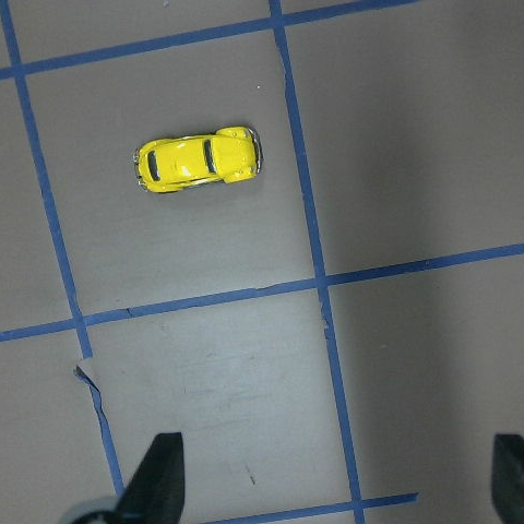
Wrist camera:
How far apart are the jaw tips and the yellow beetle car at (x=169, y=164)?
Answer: 340 mm.
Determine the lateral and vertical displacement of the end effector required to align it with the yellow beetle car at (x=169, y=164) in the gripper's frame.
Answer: Left 123 mm / up 114 mm.
